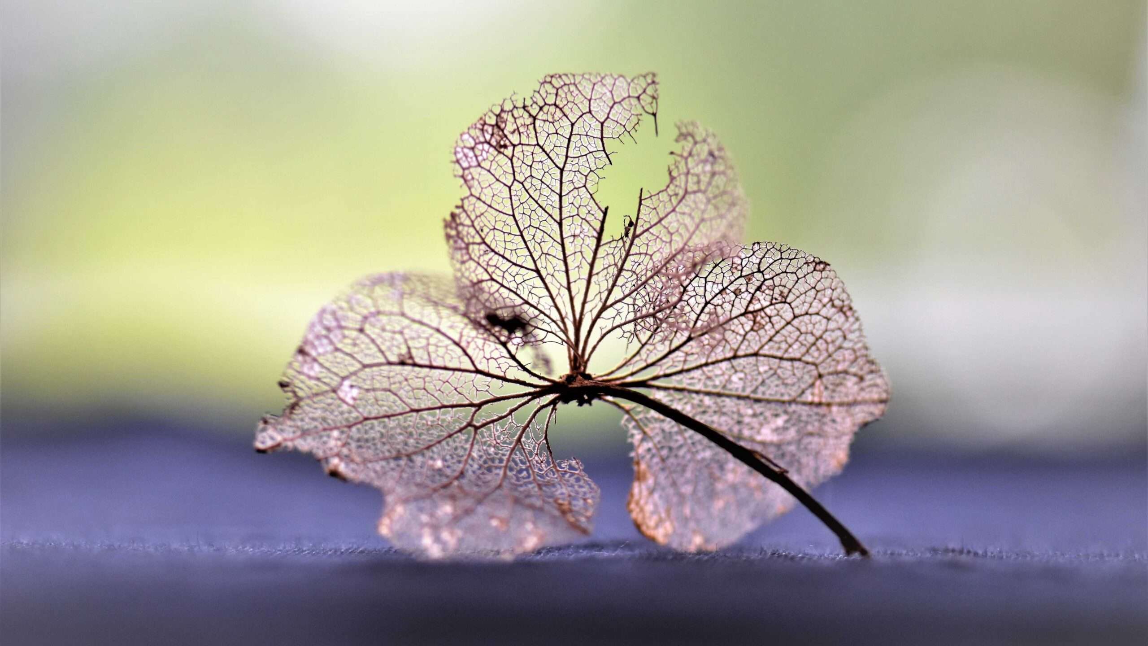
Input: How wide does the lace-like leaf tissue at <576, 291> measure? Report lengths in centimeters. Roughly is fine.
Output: 3 centimeters
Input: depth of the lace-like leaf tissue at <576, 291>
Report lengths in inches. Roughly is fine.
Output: 2 inches
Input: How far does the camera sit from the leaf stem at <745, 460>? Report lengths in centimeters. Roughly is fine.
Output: 5 centimeters
